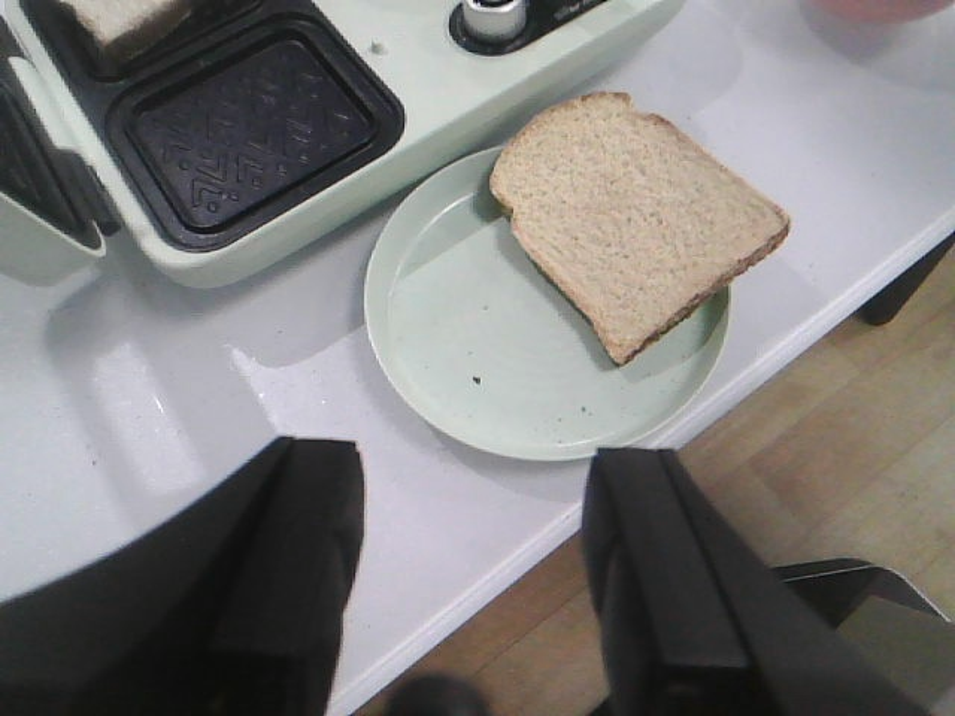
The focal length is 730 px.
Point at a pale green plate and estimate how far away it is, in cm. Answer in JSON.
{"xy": [479, 342], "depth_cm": 38.7}
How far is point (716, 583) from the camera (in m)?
0.083
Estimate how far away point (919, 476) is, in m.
1.067
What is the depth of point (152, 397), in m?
0.385
